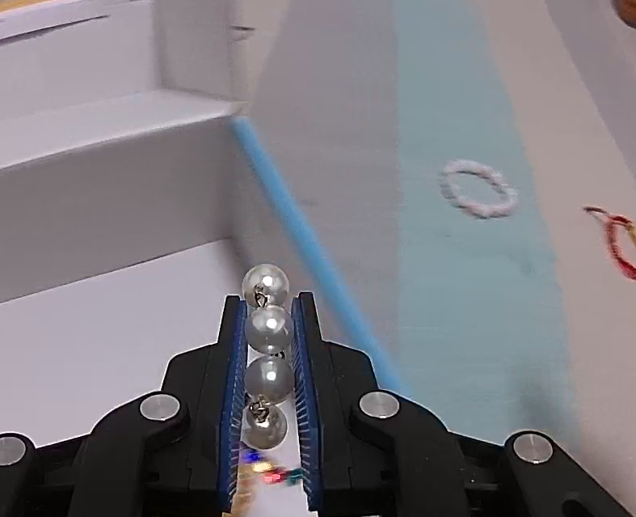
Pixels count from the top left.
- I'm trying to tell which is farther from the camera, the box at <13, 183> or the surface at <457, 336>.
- the surface at <457, 336>
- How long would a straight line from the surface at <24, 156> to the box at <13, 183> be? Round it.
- 2 cm
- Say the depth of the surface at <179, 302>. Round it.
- 34 cm
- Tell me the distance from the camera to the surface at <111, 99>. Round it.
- 45 cm
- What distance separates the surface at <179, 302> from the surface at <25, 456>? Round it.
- 28 cm
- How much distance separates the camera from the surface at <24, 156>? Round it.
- 24 cm
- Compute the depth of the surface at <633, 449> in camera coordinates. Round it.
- 32 cm
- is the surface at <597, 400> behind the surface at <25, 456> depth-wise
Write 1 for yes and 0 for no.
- 1
